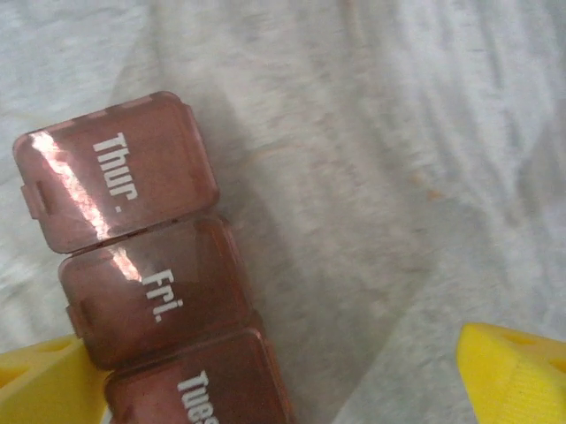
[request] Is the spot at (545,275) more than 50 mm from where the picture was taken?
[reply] Yes.
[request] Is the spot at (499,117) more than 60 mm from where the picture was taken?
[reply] Yes.
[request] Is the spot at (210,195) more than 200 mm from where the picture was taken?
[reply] No.
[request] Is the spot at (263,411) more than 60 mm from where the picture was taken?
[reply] Yes.
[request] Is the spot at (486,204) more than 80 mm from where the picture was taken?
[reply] Yes.
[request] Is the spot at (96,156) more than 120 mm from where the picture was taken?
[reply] No.
